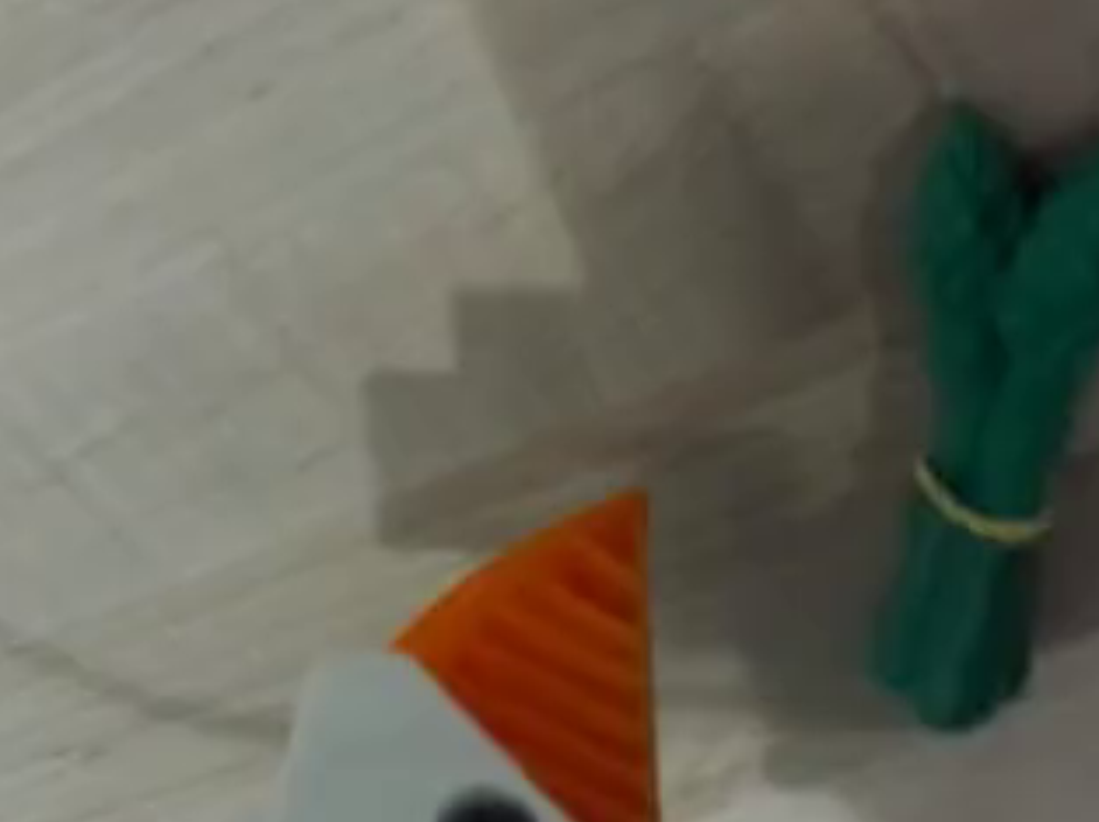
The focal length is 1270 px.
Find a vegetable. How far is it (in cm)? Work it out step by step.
Position in the image: (995, 404)
Edge pixels: (950, 728), (1042, 154)
Span in pixels = √((1042 − 950)² + (728 − 154)²) = 581 px
Actual span ≈ 8.9 cm
Depth = focal length × actual span / span in pixels = 1270 × 8.9 / 581 = 19.5 cm
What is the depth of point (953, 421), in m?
0.186
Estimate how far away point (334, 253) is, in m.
0.193
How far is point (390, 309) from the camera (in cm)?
19.7
